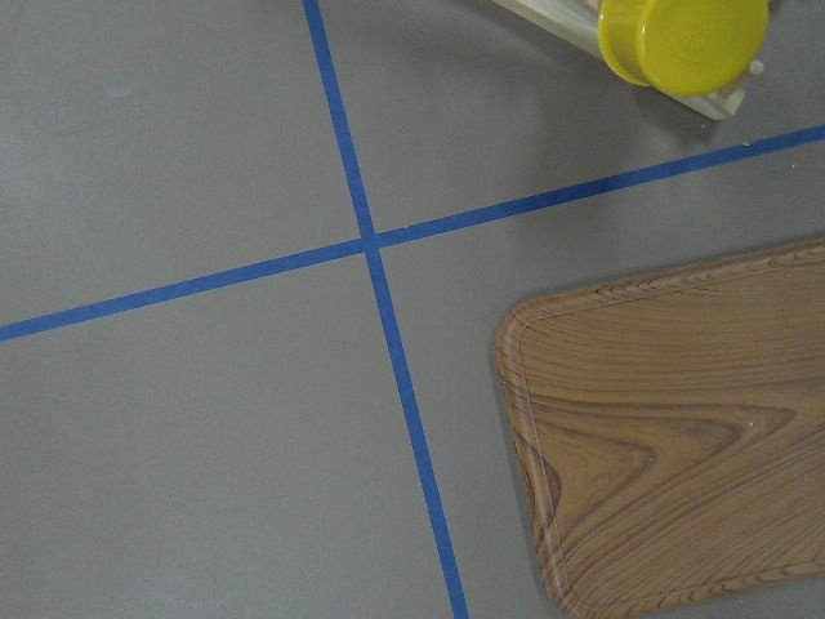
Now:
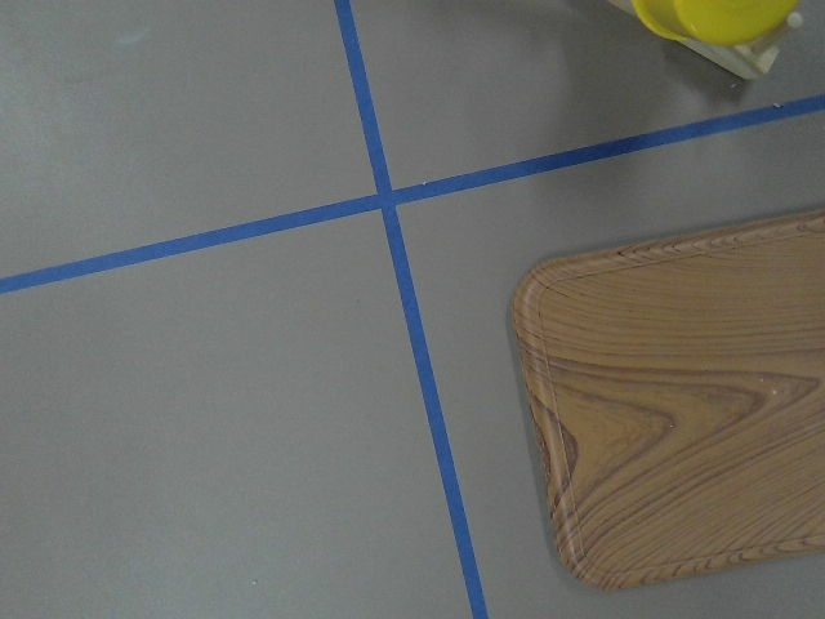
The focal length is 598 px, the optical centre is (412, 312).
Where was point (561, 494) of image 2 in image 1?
[546, 529]
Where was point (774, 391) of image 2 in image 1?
[751, 423]
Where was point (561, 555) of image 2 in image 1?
[547, 589]
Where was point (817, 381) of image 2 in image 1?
[793, 412]
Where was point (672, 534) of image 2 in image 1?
[655, 566]
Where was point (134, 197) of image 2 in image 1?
[125, 246]
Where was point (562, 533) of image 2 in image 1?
[548, 567]
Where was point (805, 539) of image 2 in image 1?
[785, 569]
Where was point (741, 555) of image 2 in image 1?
[723, 585]
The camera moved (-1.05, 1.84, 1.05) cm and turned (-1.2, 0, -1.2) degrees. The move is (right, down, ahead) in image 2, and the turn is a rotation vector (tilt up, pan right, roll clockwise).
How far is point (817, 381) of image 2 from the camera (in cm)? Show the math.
In image 1: (793, 412)
Lens distortion: small
With the camera's turn undone = (793, 412) rotated by (1.2, 0, 1.2) degrees = (790, 407)
Parallax in x = 790 - 817 = -27 px
Pixels from centre = 790 - 412 = 378 px
Depth = (focal length * move right - pixels from centre * move ahead) / parallax = (598 * (-1.05) - 378 * 1.05) / (-27) = (-627.9 - 396.9) / (-27) = -1024.8 / (-27) = 38.0 cm
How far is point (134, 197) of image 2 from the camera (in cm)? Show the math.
In image 1: (125, 246)
Lens distortion: small
With the camera's turn undone = (125, 246) rotated by (1.2, 0, 1.2) degrees = (126, 227)
Parallax in y = 227 - 197 = 30 px
Pixels from centre = 227 - 312 = -85 px
Depth = (focal length * move down - pixels from centre * move ahead) / parallax = (598 * 1.84 - (-85) * 1.05) / 30 = (1100.32 - (-89.25)) / 30 = 1189.57 / 30 = 39.7 cm
